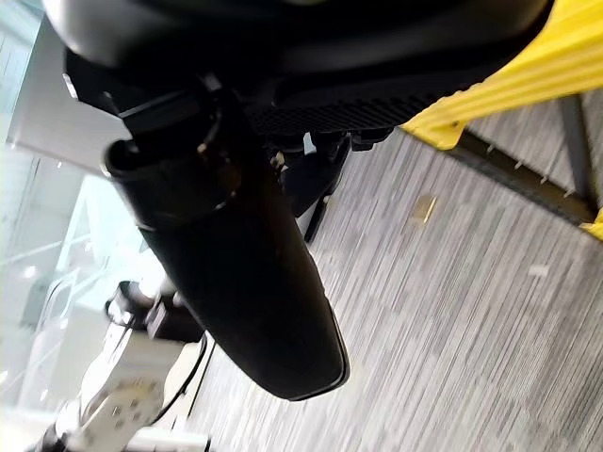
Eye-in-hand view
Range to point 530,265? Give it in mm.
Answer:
709 mm
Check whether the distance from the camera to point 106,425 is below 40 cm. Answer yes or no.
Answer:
Yes
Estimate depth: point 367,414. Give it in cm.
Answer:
101.7 cm
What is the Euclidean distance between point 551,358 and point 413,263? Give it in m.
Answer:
0.489 m
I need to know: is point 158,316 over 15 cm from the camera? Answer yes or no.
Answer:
Yes
